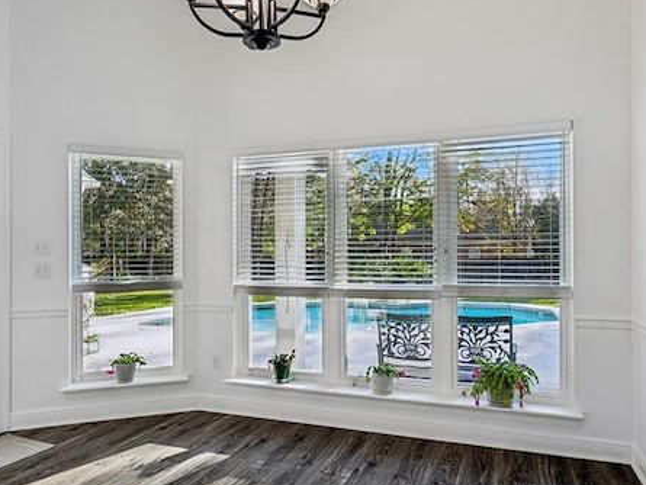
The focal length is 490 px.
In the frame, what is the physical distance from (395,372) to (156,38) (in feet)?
10.5

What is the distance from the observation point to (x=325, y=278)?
3725mm

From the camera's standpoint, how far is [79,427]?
3641 millimetres

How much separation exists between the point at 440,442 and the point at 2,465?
2.75 metres

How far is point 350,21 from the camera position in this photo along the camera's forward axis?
363 cm

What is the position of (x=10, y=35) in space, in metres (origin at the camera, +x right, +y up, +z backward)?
(-2.25, 1.49, -3.62)

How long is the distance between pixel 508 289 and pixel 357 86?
1.81 m

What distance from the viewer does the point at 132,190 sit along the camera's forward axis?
12.9 feet

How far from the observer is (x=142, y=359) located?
4002mm

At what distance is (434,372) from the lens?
135 inches

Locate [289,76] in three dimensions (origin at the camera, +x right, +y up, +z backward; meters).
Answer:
(-0.25, 1.29, -3.81)

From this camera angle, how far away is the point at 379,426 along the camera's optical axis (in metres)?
3.48

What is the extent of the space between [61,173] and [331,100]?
2110 mm

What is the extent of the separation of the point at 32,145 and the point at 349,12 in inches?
100

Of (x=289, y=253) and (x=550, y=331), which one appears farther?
(x=289, y=253)

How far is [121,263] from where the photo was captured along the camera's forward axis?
3889 mm

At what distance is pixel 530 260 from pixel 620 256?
20.4 inches

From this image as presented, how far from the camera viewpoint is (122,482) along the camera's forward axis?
109 inches

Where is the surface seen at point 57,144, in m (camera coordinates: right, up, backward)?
(-1.99, 0.74, -3.75)

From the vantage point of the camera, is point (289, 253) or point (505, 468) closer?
point (505, 468)
